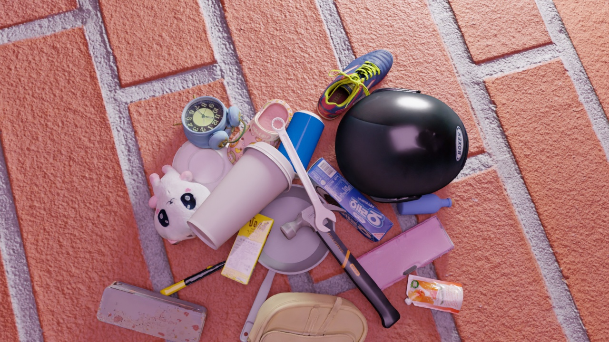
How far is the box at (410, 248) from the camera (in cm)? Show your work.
Edge pixels: (368, 274), (445, 231)
Real span across the line of sight ≈ 20.2 cm
Span in pixels = √((445 - 368)² + (274 - 231)²) = 88 px
Focal length ≈ 440 px
Distance from the camera = focal length · real span / span in pixels = 440 · 20.2 / 88 = 101.0 cm
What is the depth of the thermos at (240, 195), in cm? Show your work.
Edge pixels: (192, 231), (283, 155)
Real span across the line of sight ≈ 24.4 cm
Span in pixels = √((283 - 192)² + (231 - 155)²) = 119 px
Distance from the camera = focal length · real span / span in pixels = 440 · 24.4 / 119 = 90.2 cm
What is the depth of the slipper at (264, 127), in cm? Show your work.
Edge pixels: (286, 102), (232, 163)
Real span across the line of sight ≈ 18.7 cm
Span in pixels = √((286 - 232)² + (163 - 102)²) = 81 px
Distance from the camera = focal length · real span / span in pixels = 440 · 18.7 / 81 = 101.6 cm
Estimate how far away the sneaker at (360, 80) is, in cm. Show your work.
Edge pixels: (317, 108), (391, 54)
Real span across the line of sight ≈ 22.1 cm
Span in pixels = √((391 - 317)² + (108 - 54)²) = 92 px
Distance from the camera = focal length · real span / span in pixels = 440 · 22.1 / 92 = 105.7 cm
